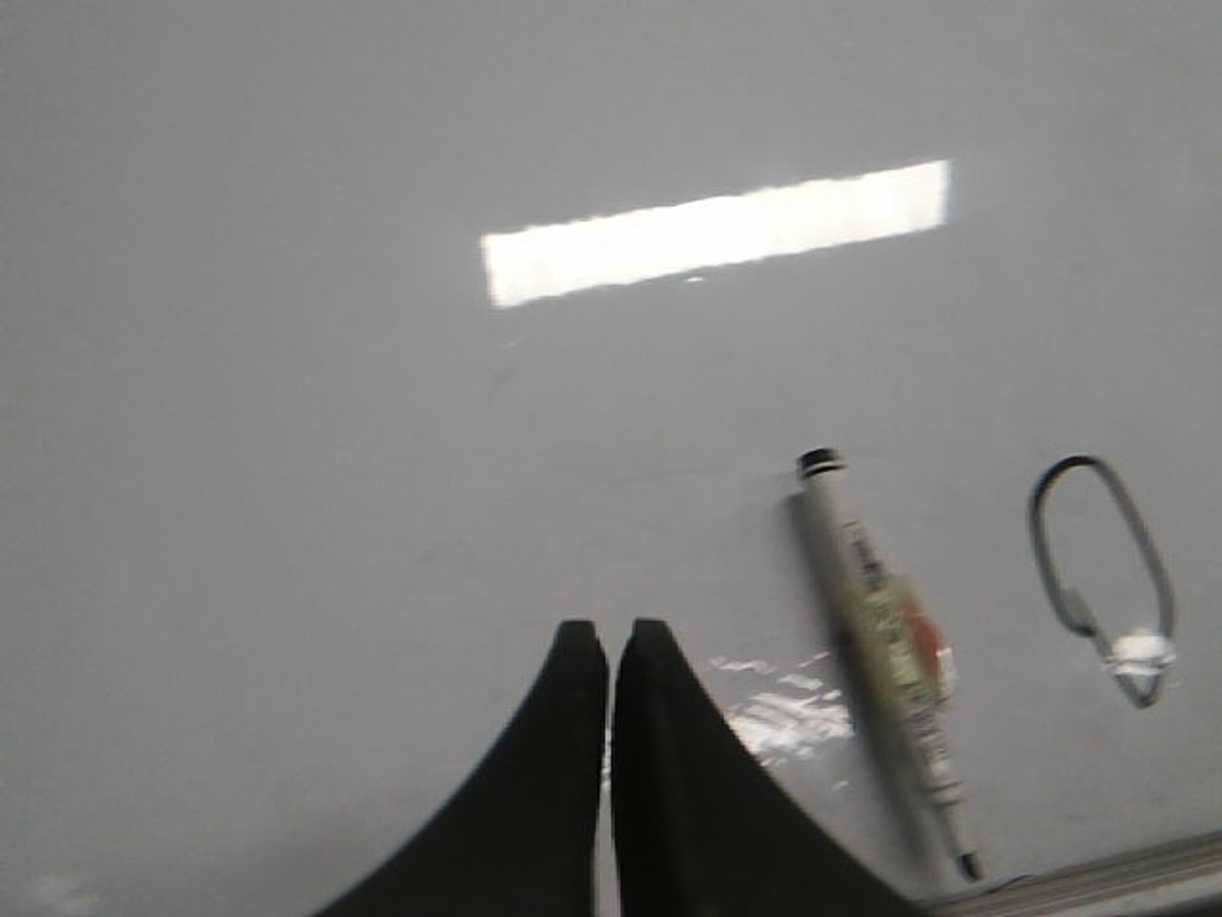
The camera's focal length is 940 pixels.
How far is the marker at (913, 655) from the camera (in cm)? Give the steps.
True span ~ 3.0 cm
Edges: (865, 679), (944, 641)
Span in the image = sqrt((944 - 865)**2 + (679 - 641)**2) = 88 px
Depth = focal length * true span / span in the image = 940 * 3.0 / 88 = 32.0 cm
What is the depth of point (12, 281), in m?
0.353
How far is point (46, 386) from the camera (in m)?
0.341
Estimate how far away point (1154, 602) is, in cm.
34.3
